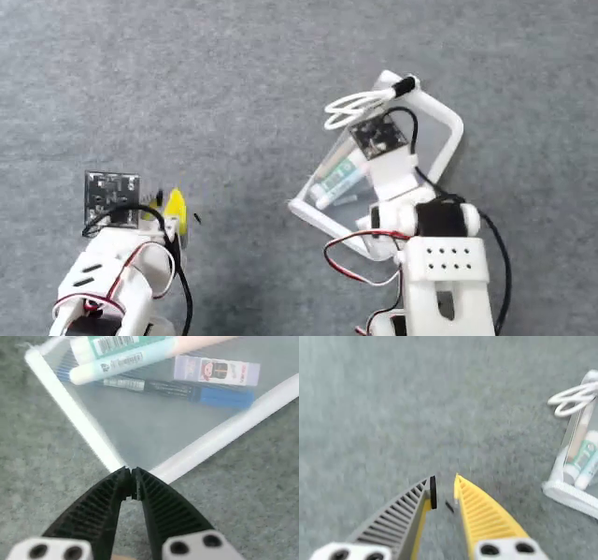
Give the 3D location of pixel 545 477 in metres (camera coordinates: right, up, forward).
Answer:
(0.109, -0.034, 0.227)

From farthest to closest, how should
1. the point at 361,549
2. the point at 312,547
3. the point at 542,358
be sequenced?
the point at 542,358 > the point at 312,547 > the point at 361,549

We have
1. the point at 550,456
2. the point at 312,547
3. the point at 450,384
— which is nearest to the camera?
the point at 312,547

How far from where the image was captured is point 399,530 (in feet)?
0.28

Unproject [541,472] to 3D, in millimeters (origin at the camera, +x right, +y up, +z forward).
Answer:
(105, -28, 231)

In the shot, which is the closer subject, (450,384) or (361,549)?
(361,549)

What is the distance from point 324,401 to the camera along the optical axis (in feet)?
0.84

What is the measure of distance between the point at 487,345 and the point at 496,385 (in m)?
0.09

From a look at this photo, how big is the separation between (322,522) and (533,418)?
254 mm

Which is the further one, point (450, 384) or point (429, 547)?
point (450, 384)

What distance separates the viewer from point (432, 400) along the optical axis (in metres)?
0.27

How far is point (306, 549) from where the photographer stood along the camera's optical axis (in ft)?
0.58

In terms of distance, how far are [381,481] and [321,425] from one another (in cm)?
9.9

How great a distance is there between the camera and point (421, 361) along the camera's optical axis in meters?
0.31

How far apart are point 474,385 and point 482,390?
0.01 m

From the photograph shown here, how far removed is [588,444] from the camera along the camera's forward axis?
0.809ft

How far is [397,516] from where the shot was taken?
93 mm

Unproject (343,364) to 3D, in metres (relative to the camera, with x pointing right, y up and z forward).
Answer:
(-0.139, 0.113, 0.295)

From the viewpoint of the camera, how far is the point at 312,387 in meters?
0.27

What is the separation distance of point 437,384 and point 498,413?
0.298ft

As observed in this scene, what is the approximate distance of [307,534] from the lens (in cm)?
18.2

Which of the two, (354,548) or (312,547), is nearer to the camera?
(354,548)

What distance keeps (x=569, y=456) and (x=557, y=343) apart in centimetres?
22.4
